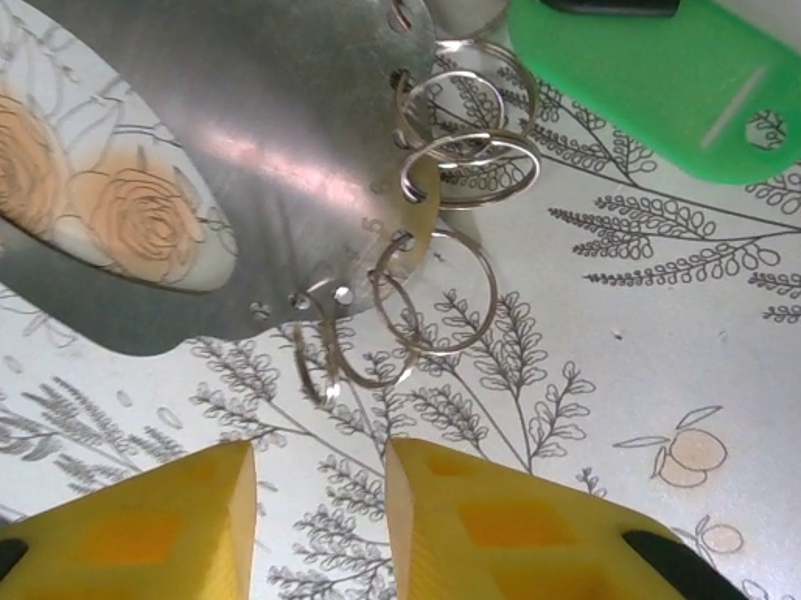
Q: Should the end effector go left or right so it's aligned with the green-tagged key at pixel (683, 67)?
A: right
Q: How far ahead, along the approach direction, is the green-tagged key at pixel (683, 67) from the gripper fingers? In inches, please.
A: 0.8
